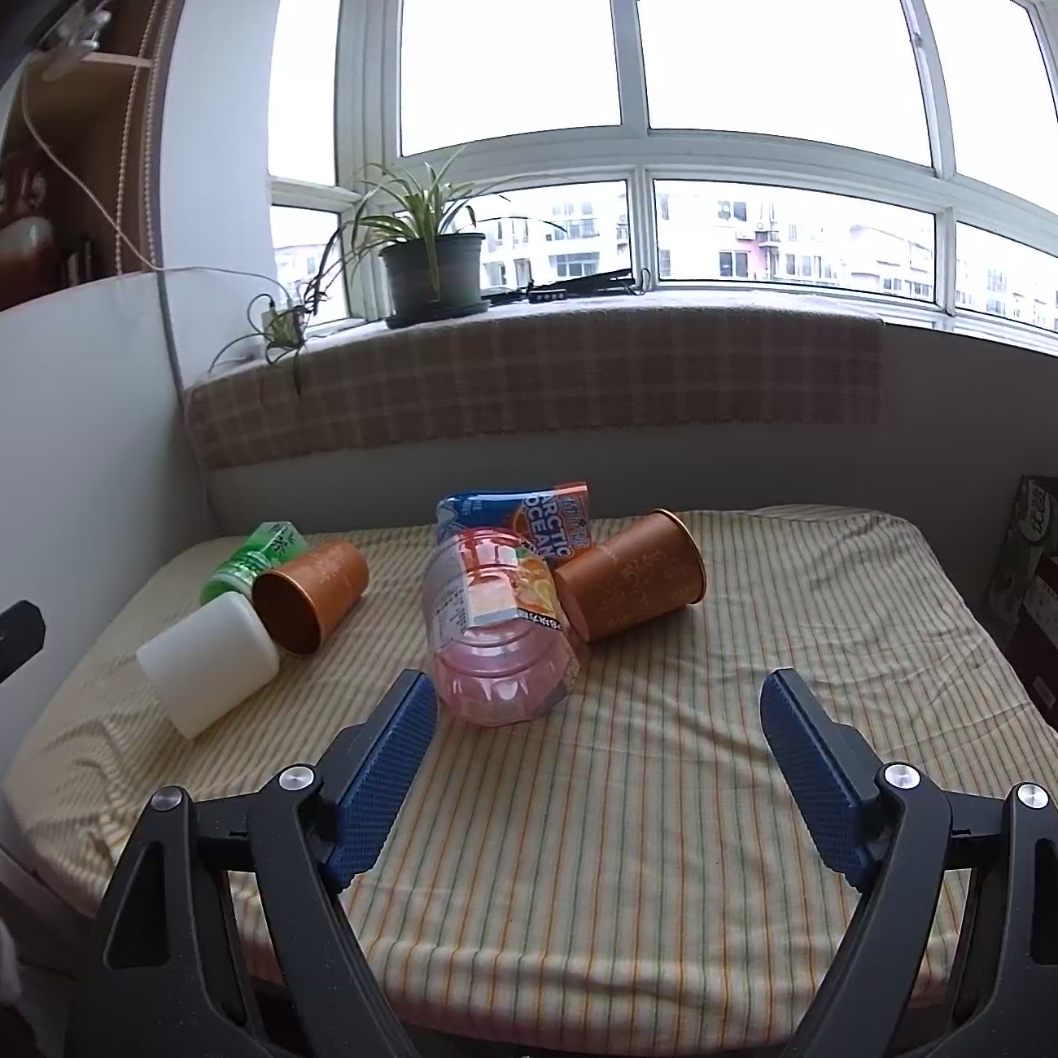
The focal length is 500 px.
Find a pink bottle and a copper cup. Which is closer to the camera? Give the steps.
Pink bottle: at (502, 662), depth: about 24.7 cm
Copper cup: at (642, 574), depth: about 30.6 cm
Comparison: 24.7 < 30.6
Closer: pink bottle
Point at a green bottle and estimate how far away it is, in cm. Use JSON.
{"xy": [276, 541], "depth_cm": 37.4}
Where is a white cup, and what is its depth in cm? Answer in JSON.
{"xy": [217, 655], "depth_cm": 24.5}
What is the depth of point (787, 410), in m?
0.514
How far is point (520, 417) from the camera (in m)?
0.532
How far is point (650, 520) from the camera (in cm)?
32.8
